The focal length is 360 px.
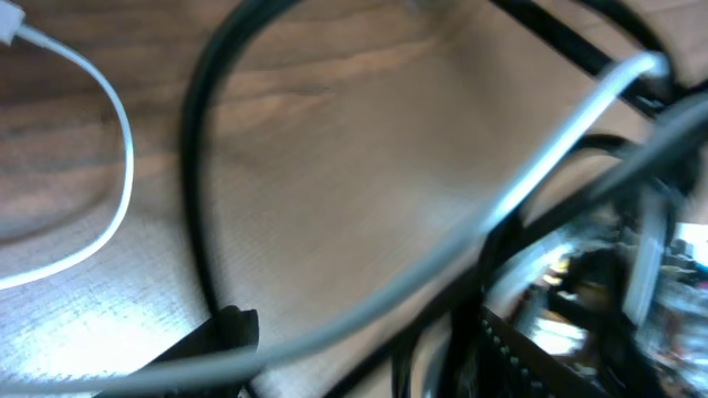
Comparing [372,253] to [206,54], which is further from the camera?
[372,253]

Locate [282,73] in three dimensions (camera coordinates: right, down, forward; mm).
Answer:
(-45, -76, 217)

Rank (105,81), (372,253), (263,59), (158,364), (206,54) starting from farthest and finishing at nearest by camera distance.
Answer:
(372,253)
(263,59)
(206,54)
(105,81)
(158,364)

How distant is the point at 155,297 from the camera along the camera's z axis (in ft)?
0.58

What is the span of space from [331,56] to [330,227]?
11.7 centimetres

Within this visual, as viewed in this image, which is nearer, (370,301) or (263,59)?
(263,59)

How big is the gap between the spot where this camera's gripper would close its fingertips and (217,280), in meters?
0.13

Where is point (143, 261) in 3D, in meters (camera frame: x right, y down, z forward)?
(-0.103, 0.030, 0.172)

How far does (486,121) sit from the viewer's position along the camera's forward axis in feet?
1.34

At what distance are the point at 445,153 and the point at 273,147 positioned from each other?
0.19 m

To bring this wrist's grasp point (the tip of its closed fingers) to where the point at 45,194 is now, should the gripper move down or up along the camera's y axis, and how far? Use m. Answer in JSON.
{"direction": "up", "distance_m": 0.036}

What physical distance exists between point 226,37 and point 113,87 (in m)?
0.06

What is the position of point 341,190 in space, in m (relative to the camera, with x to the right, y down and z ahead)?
(-0.011, -0.006, 0.260)

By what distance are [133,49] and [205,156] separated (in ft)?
0.19

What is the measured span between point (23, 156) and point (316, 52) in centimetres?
16.1

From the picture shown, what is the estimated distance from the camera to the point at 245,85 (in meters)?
0.20

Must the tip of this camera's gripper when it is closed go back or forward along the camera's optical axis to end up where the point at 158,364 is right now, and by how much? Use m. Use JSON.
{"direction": "back", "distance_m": 0.034}

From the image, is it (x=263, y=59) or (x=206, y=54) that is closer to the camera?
(x=206, y=54)

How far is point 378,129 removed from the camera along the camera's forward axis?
28.2 cm

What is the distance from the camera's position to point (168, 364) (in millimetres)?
62

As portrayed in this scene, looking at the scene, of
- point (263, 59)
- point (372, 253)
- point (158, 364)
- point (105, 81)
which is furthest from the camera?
point (372, 253)

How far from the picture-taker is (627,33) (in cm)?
63.5

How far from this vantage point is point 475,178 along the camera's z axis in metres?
0.40

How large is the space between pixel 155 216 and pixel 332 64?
146 mm

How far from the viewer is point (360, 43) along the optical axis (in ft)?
0.85

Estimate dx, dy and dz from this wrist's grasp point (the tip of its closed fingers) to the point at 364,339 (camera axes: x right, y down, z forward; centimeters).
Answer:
(0.8, 8.2, 19.9)

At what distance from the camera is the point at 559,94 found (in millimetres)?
582
